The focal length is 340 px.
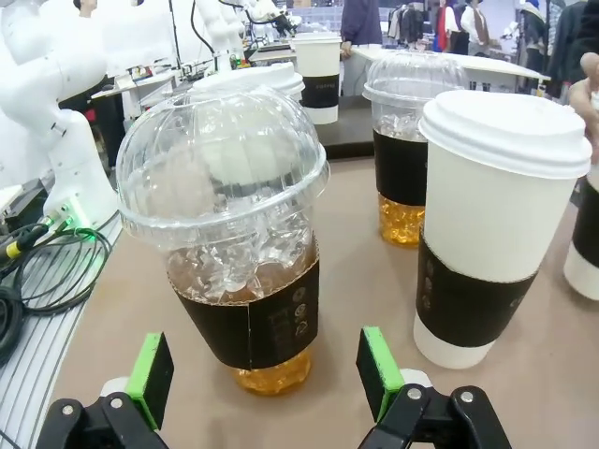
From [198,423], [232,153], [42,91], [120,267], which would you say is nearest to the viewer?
[232,153]

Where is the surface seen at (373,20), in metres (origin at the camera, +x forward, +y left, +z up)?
(1.941, -0.500, 1.438)

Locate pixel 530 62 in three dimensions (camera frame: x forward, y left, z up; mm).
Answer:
(3020, -2765, 2048)

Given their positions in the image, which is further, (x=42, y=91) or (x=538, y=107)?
(x=42, y=91)

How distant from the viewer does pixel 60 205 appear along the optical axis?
23.42 inches

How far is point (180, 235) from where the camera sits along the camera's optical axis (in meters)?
0.10

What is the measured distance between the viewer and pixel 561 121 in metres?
0.11

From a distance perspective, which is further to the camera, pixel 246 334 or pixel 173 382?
pixel 173 382

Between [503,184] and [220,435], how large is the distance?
0.20 metres

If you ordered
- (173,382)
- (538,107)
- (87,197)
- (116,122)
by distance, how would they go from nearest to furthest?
(538,107) → (173,382) → (87,197) → (116,122)

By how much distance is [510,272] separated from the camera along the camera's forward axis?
14.1 centimetres

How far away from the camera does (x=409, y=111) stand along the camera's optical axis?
0.753 ft

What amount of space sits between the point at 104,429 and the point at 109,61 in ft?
7.56

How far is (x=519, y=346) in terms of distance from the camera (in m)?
0.21

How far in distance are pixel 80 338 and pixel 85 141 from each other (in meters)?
0.50

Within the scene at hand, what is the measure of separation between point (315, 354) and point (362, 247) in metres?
0.13

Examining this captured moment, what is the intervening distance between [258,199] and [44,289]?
0.63 metres

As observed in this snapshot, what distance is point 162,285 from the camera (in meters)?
0.29

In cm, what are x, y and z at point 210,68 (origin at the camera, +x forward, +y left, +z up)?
(220.0, 65.0, 118.7)

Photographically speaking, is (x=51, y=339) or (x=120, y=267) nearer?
(x=120, y=267)

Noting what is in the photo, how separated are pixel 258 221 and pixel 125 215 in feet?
0.16

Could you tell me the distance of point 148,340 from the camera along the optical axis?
0.11 meters

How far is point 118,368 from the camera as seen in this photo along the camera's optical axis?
22.0cm
